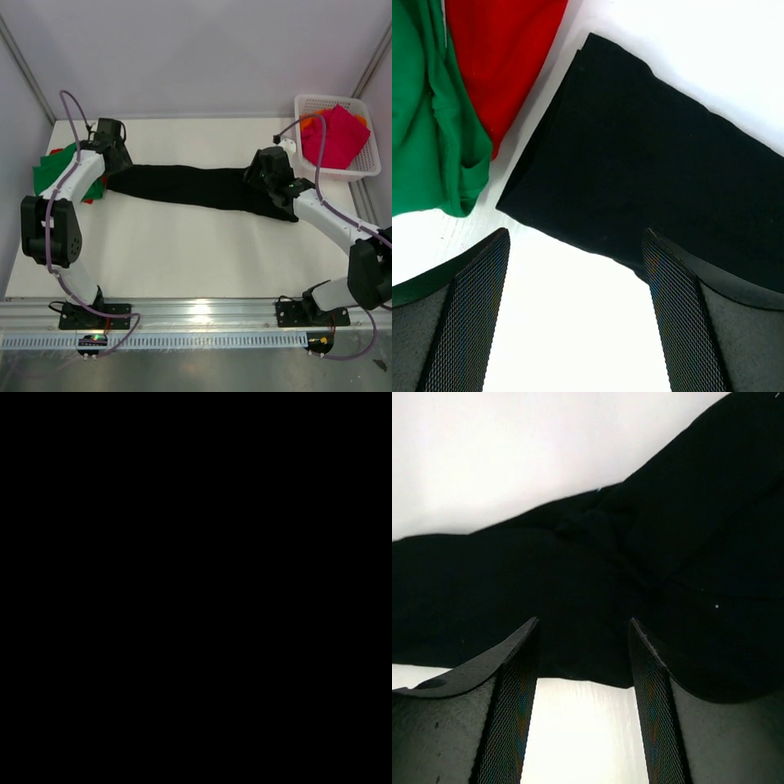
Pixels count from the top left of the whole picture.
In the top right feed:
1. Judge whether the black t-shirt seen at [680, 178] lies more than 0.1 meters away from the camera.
yes
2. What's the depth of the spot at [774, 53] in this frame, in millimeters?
Looks like 236 millimeters.
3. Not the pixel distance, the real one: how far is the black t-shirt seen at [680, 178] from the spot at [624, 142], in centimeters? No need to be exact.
Looks like 5 centimeters.
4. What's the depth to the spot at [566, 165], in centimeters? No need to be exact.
Looks like 20 centimeters.
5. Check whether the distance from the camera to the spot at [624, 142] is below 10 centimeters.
no
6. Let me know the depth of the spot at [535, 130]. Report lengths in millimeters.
It's roughly 231 millimeters from the lens.
